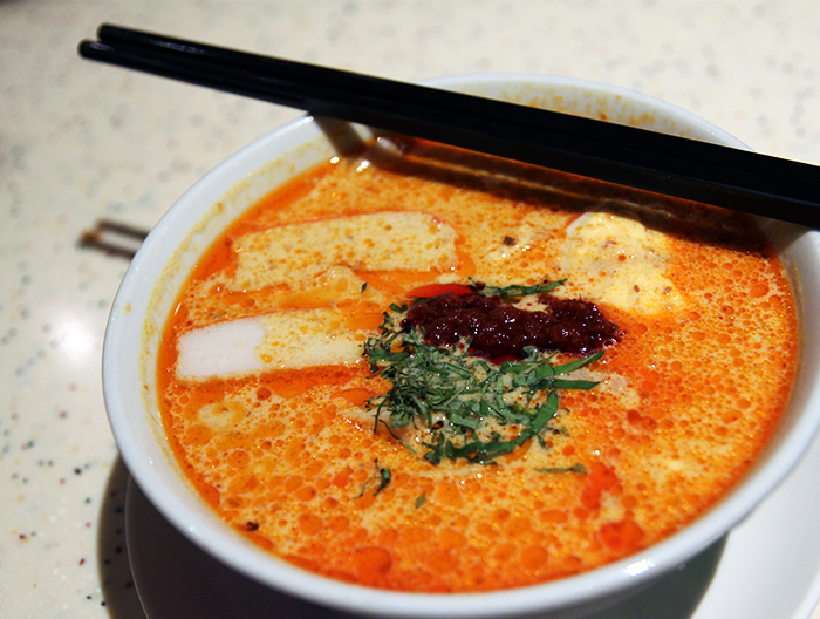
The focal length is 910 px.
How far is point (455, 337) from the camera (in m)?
0.23
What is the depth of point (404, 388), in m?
0.21
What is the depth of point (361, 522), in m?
0.20
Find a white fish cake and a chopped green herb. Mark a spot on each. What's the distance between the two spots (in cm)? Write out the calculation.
White fish cake: at (346, 246), depth ≈ 25.9 cm
Chopped green herb: at (465, 390), depth ≈ 21.7 cm
Gap in the image plane ≈ 4.8 cm
Depth gap = 25.9 - 21.7 = 4.2 cm
Straight-line distance = √(gap in the image plane² + depth gap²) = √(4.8² + 4.2²) = 6.4 cm
